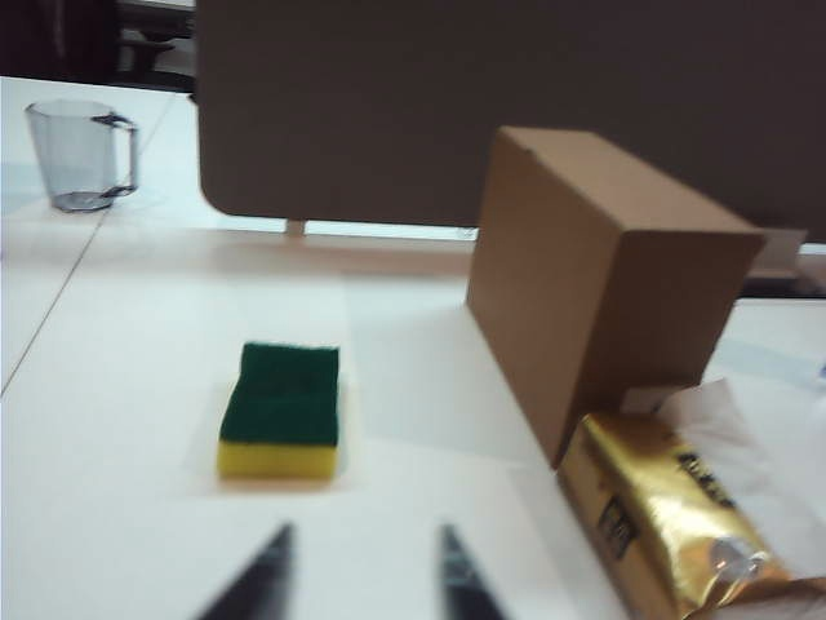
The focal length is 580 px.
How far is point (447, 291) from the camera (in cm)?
61.7
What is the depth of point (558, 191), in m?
0.397
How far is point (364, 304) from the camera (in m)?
0.566
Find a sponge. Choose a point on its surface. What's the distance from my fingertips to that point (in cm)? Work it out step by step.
Where the fingertips would meet: pixel (366, 546), depth: about 9.5 cm
Sponge: pixel (282, 408), depth: about 37.3 cm
Forward = object depth - fingertip depth = 37.3 - 9.5 = 27.8 cm
Right of the fingertips: about -8.1 cm
Down from the fingertips: about 2.4 cm
Straight-line distance = sqrt(forward^2 + right^2 + down^2) = sqrt(27.8^2 + (-8.1)^2 + 2.4^2) = 29.1 cm
